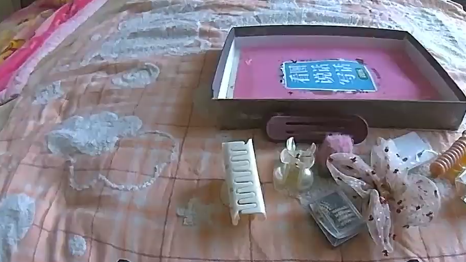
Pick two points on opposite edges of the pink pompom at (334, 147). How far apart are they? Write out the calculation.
Real span ≈ 4.2 cm
Edges: (316, 162), (350, 136)
Span in pixels = √((350 - 316)² + (162 - 136)²) = 43 px
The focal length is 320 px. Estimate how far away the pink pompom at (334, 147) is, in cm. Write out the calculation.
Depth = focal length · real span / span in pixels = 320 · 4.2 / 43 = 31.3 cm
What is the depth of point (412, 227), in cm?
26.2
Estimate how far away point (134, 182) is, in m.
0.298
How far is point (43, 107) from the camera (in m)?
0.413
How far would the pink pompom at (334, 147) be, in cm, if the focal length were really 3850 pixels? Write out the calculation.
Depth = focal length · real span / span in pixels = 3850 · 4.2 / 43 = 376.0 cm
